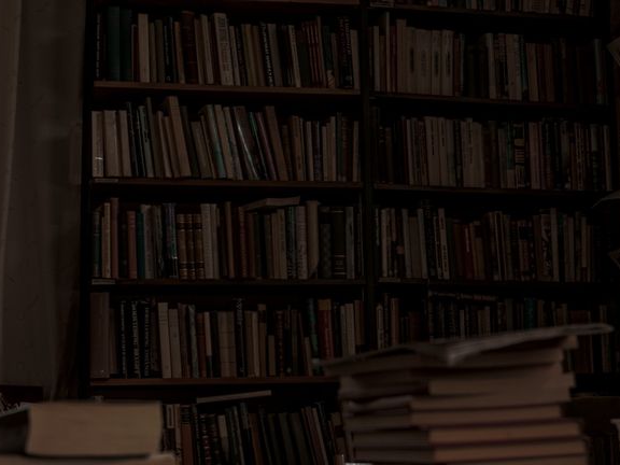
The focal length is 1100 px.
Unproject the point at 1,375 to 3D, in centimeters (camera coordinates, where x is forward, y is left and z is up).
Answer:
(356, 100, -46)

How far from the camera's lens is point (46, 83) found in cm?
378

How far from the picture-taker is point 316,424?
11.6 ft

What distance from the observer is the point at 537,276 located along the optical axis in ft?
12.3

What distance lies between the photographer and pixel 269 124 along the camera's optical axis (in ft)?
11.9

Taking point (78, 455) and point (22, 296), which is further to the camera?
point (22, 296)

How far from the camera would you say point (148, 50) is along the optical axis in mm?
3580

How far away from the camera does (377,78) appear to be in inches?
145

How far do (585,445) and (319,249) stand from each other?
250 centimetres

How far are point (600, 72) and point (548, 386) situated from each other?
9.75 ft

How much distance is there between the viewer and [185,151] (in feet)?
11.6

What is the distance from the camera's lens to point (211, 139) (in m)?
3.59

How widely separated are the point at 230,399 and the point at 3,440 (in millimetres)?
2515

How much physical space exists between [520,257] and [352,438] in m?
2.57

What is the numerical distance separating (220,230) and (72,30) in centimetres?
91

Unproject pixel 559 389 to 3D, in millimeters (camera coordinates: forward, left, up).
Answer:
(1109, -252, -158)

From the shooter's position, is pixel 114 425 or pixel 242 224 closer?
pixel 114 425

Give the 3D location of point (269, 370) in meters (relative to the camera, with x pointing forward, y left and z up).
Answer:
(3.54, 0.13, -0.45)

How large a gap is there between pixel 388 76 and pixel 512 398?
269 centimetres

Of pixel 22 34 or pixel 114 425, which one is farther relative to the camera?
pixel 22 34

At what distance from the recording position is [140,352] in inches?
137
